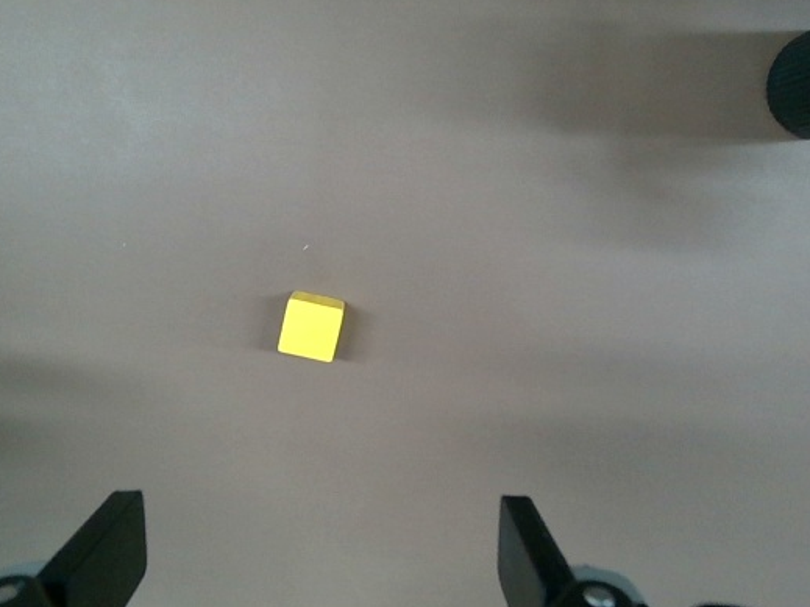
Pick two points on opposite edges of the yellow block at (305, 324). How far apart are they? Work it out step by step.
Physical size ≈ 4.9 cm
Opposite edges: (285, 320), (339, 332)
Size in the image = √((339 − 285)² + (332 − 320)²) = 55 px
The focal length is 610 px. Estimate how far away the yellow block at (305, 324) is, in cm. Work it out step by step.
Depth = focal length × physical size ÷ size in the image = 610 × 4.9 ÷ 55 = 54.3 cm
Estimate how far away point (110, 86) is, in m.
0.559
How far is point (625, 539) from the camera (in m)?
0.614
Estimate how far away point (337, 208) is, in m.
0.572
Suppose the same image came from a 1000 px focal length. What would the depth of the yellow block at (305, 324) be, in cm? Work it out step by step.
Depth = focal length × physical size ÷ size in the image = 1000 × 4.9 ÷ 55 = 89.1 cm
